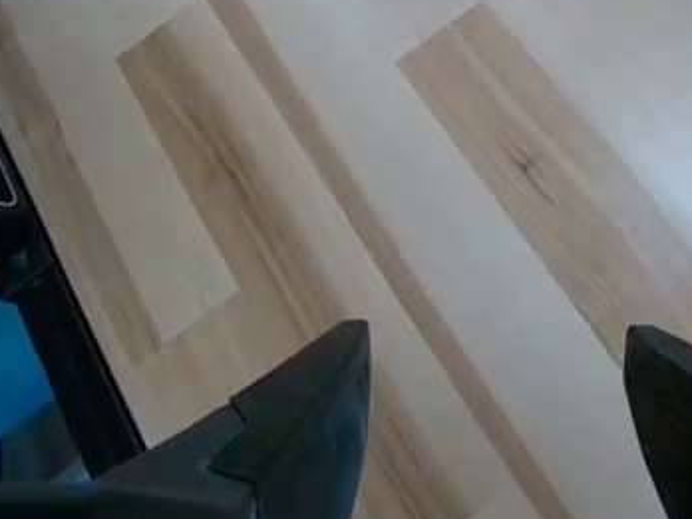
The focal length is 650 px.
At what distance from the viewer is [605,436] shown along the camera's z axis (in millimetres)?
178

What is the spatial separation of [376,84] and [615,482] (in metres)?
0.149

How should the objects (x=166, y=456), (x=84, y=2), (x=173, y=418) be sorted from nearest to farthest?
(x=166, y=456), (x=173, y=418), (x=84, y=2)

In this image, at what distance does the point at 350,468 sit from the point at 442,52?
0.163 meters

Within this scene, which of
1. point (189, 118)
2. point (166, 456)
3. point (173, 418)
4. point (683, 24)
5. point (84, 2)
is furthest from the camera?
point (84, 2)

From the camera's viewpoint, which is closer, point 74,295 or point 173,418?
point 173,418

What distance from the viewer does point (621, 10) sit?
7.85 inches

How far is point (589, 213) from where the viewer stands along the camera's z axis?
19.1 centimetres

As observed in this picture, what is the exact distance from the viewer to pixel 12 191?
25.1 cm

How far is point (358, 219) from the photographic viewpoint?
8.51 inches

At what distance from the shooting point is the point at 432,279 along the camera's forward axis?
20.4cm

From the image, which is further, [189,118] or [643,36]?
[189,118]

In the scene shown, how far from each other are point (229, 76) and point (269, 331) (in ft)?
0.317

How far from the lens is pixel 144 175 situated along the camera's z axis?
24.8cm

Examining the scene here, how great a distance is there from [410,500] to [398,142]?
114mm

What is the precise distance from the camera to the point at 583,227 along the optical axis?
191mm

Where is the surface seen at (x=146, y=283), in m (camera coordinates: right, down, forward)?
(-0.069, 0.008, 0.239)

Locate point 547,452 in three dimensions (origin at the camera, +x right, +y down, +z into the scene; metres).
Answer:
(0.059, 0.056, 0.182)

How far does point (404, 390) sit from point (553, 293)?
0.180 feet

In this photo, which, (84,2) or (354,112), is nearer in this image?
(354,112)

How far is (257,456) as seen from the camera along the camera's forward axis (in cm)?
6.6

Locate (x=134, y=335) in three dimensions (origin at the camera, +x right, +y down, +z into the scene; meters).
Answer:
(-0.072, 0.026, 0.236)
